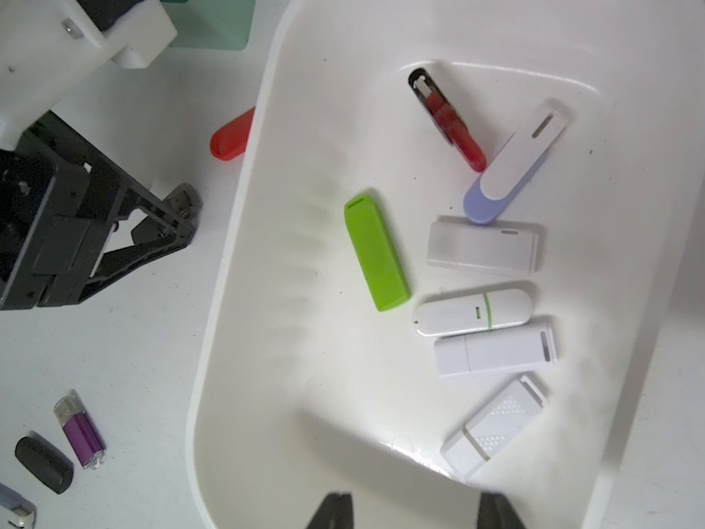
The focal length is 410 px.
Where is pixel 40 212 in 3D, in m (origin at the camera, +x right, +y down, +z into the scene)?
(-0.126, -0.020, 0.188)

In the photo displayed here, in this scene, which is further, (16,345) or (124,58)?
(16,345)

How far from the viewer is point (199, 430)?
7.46 inches

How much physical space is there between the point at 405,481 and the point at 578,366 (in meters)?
0.103

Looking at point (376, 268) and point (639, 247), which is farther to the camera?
point (376, 268)

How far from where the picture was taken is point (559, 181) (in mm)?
185

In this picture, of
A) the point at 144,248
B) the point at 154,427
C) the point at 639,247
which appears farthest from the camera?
the point at 154,427

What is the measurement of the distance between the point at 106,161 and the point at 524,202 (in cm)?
19.6

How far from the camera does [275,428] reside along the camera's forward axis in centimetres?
23.9

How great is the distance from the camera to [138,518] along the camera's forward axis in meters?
0.287

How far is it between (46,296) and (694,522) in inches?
11.84

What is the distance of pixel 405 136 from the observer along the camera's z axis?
219mm

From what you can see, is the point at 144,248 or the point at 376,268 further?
the point at 144,248

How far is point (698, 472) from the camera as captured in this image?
155 mm

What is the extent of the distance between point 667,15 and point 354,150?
14.7 centimetres

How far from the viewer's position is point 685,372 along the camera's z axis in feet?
0.522

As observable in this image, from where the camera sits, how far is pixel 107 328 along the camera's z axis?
0.306 meters

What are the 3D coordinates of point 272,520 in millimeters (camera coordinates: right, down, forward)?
(-38, 118, 207)

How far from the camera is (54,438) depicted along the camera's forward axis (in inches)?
12.77

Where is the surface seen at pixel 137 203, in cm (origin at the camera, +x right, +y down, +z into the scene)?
(-11.1, -2.9, 23.6)

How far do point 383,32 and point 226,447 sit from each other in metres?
0.205

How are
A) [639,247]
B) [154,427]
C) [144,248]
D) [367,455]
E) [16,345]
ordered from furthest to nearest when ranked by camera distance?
[16,345] > [154,427] > [144,248] > [367,455] > [639,247]

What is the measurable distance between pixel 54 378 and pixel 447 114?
32.4cm
